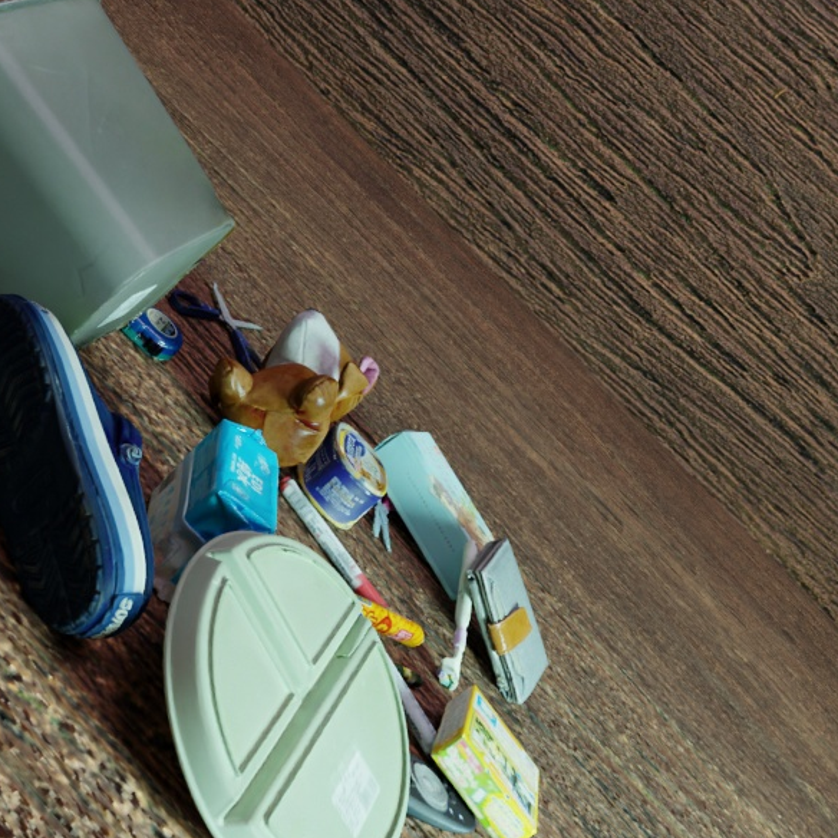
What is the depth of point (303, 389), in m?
1.136
